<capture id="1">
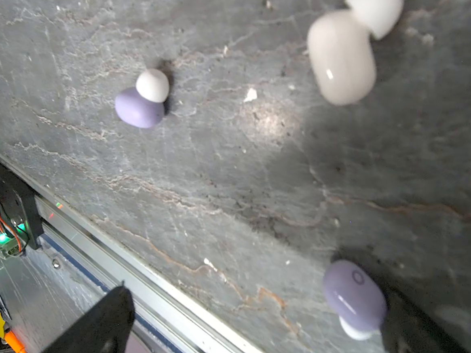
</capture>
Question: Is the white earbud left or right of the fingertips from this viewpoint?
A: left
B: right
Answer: B

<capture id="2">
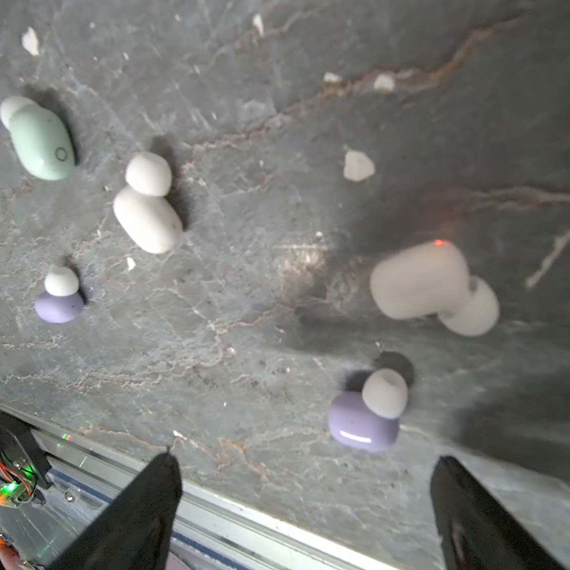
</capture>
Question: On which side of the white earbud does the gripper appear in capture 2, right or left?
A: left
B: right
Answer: A

